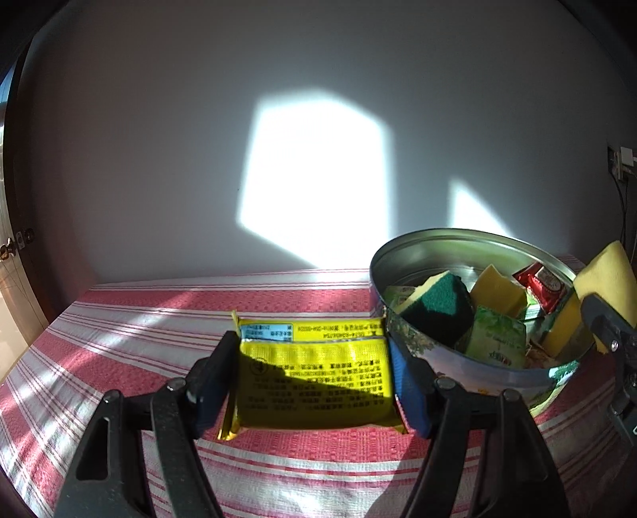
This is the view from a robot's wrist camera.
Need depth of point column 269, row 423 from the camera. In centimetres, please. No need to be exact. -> around 8 cm
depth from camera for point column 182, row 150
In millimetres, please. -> around 314 mm
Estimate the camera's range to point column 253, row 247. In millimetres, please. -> around 383 mm
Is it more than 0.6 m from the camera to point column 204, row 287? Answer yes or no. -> no
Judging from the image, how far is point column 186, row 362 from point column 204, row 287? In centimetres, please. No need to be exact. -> around 17 cm
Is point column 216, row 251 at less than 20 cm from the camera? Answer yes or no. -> no
